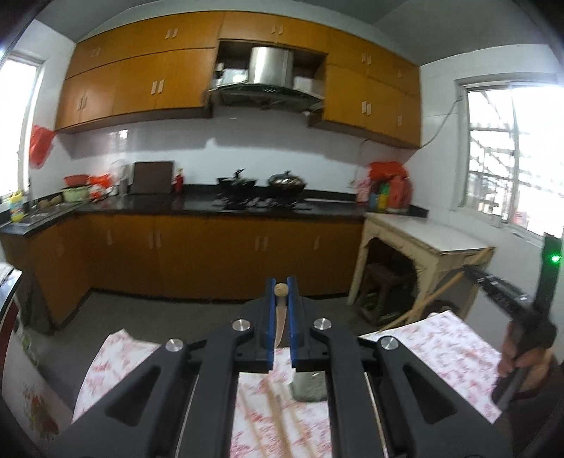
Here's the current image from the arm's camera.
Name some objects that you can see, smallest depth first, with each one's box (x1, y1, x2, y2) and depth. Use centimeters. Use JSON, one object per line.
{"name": "white table", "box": [347, 212, 495, 323], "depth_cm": 87.5}
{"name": "silver range hood", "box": [210, 47, 323, 113], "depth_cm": 126.8}
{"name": "wooden stool", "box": [358, 263, 417, 326], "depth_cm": 139.6}
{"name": "black wok", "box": [216, 169, 257, 195], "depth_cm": 150.0}
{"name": "red plastic bag", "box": [87, 174, 112, 189], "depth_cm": 150.8}
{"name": "dark cutting board", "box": [130, 161, 173, 194], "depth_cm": 167.0}
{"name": "red bottle", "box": [174, 168, 184, 194], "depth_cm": 171.7}
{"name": "red plastic bag", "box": [369, 161, 408, 181], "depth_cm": 196.6}
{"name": "yellow bottle", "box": [378, 183, 390, 211], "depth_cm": 200.0}

